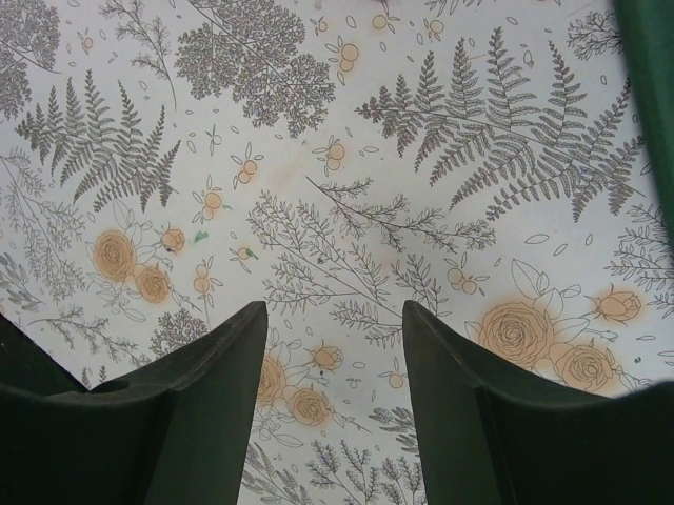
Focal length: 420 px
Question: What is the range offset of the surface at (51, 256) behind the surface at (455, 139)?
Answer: 3.8 inches

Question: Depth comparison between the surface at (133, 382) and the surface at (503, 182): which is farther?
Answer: the surface at (503, 182)

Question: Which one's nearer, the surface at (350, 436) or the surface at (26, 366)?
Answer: the surface at (350, 436)

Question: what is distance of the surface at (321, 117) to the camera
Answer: 10.2 inches

